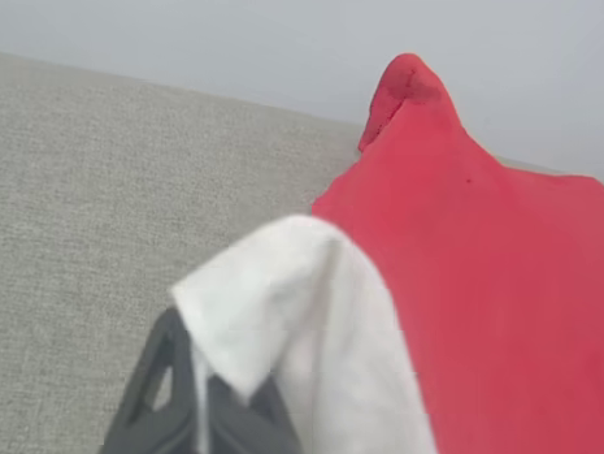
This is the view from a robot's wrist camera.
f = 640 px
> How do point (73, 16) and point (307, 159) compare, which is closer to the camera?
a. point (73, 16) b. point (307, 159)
b
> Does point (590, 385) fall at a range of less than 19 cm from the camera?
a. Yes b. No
b
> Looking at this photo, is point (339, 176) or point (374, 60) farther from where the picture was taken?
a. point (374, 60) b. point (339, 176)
a
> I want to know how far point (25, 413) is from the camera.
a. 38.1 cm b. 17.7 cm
b
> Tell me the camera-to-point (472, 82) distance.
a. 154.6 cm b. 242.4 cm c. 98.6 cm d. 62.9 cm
d
